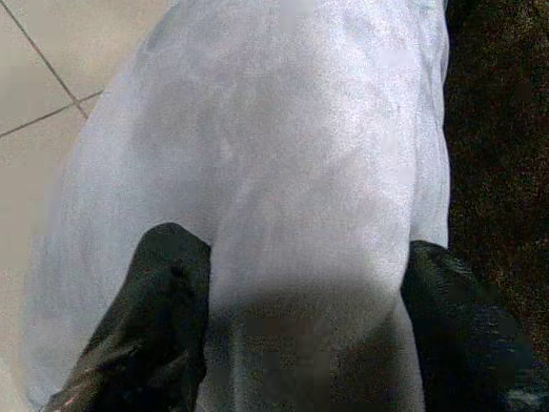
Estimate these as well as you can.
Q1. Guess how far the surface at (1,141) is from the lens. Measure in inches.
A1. roughly 17 in

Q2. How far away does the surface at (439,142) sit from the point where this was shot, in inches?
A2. roughly 4 in

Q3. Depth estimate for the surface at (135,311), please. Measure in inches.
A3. roughly 3 in

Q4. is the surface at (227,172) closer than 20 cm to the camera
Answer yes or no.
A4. yes

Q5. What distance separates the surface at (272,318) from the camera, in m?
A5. roughly 0.07 m

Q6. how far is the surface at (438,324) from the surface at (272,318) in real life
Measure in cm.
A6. roughly 3 cm

